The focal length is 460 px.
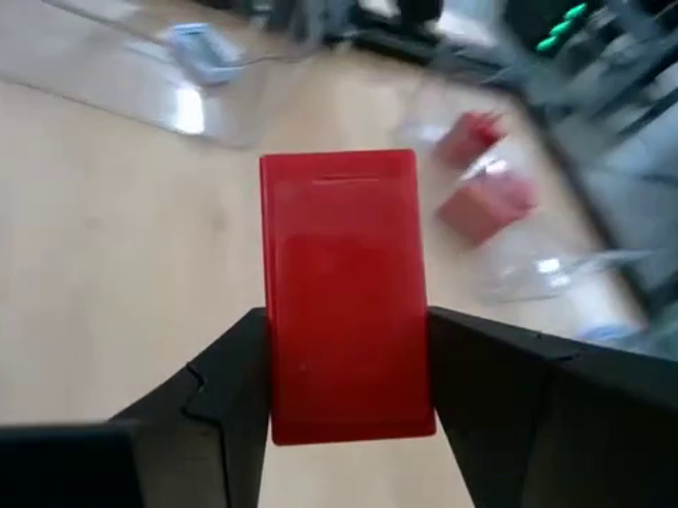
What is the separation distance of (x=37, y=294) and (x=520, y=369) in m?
0.28

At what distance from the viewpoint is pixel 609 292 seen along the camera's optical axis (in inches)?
21.26

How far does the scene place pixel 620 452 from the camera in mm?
48

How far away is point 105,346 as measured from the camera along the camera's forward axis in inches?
10.35

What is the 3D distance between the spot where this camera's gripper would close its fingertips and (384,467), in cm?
23.3

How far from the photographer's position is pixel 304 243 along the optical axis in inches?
3.90

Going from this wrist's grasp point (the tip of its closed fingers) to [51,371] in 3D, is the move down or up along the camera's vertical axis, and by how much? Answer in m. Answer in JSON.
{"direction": "down", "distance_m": 0.047}

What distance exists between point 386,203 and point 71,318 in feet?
0.78

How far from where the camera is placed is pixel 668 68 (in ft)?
10.37

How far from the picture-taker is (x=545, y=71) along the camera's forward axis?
130.80 inches

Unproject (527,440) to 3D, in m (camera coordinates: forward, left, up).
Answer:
(0.064, -0.025, -0.025)

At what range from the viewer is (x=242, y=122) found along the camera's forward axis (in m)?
0.42

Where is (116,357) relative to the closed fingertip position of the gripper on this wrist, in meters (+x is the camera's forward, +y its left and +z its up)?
(0.153, 0.135, -0.043)

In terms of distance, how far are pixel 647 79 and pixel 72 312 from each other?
376.6 centimetres

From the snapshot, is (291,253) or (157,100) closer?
(291,253)

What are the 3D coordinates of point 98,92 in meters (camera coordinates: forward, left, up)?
(0.357, 0.195, 0.131)

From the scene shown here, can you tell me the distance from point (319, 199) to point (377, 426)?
0.163 feet

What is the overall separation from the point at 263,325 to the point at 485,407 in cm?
4.4

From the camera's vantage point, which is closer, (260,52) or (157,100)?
(157,100)

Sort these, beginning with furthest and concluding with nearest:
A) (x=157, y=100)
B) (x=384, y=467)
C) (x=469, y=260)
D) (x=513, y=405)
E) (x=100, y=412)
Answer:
(x=469, y=260) > (x=157, y=100) > (x=384, y=467) > (x=100, y=412) > (x=513, y=405)

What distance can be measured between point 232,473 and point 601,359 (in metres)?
0.05

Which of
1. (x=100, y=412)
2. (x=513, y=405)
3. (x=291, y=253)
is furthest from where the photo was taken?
(x=100, y=412)

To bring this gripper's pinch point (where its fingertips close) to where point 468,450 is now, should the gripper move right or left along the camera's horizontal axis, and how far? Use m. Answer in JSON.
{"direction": "right", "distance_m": 0.019}

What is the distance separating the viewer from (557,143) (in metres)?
0.67

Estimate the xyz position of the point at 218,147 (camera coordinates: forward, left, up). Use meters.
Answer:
(0.386, 0.104, 0.091)

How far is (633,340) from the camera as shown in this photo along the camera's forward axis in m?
0.44
